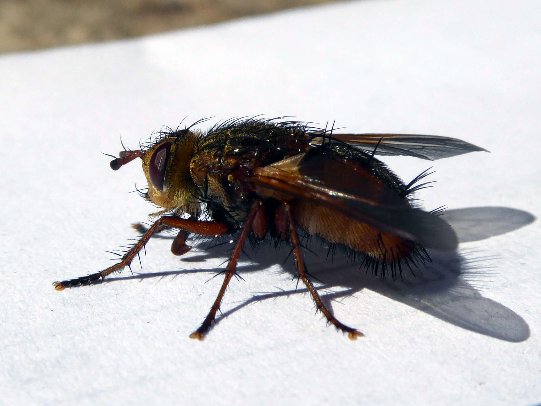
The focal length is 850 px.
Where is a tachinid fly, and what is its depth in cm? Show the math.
Pixel: (291, 196)
Edge pixels: (112, 167), (453, 231)
Apparent size = sqrt((453 - 112)**2 + (231 - 167)**2) = 347 px
Real size ~ 1.4 cm
Distance = focal length * real size / apparent size = 850 * 1.4 / 347 = 3.4 cm
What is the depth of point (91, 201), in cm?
4.3
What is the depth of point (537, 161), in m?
0.046
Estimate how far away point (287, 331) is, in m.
0.033
